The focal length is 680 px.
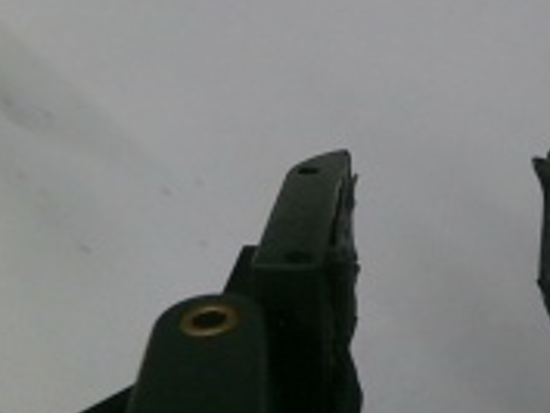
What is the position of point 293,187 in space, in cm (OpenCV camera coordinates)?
(0.3, -0.3, 9.6)

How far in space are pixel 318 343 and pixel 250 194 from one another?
0.421 feet

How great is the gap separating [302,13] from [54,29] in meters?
0.087

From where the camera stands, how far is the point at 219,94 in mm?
222

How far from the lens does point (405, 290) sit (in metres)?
0.179

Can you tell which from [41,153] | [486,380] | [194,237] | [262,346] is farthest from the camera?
[41,153]

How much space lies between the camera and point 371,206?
0.193m

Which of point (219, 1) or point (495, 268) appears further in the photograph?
point (219, 1)

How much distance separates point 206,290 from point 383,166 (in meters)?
0.061

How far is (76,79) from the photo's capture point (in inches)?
9.22

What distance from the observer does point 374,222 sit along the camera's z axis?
19.0cm

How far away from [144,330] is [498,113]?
0.120 meters

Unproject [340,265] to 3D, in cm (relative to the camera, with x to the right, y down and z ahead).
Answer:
(0.8, 0.7, 8.0)

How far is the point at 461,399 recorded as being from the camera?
0.536 feet

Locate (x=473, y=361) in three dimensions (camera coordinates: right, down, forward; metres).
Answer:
(0.050, 0.039, 0.167)

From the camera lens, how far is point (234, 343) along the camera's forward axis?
0.070 m

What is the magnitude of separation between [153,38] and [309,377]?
18.4 cm

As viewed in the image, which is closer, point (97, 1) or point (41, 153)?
point (41, 153)

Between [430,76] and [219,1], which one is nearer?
[430,76]

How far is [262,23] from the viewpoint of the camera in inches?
9.21

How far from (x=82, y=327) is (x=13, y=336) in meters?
0.018

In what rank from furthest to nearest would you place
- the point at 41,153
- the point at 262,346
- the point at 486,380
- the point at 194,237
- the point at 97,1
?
the point at 97,1, the point at 41,153, the point at 194,237, the point at 486,380, the point at 262,346

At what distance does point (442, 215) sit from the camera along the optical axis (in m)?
0.188
